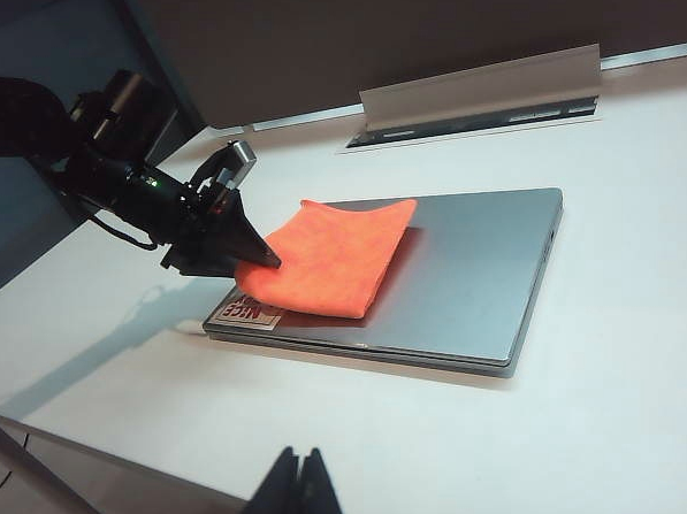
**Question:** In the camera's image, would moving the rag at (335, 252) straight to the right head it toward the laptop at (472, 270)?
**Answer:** Yes.

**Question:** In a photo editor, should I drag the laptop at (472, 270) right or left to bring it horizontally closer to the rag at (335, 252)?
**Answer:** Left.

